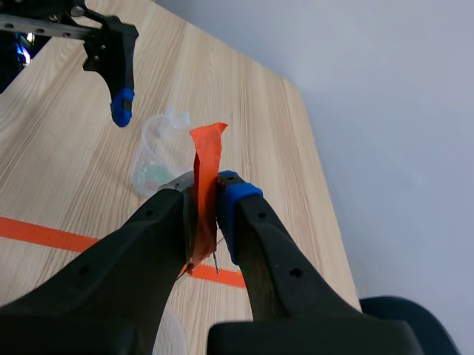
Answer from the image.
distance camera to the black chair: 46.6 cm
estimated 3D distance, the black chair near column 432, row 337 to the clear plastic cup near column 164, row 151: 52.8 cm
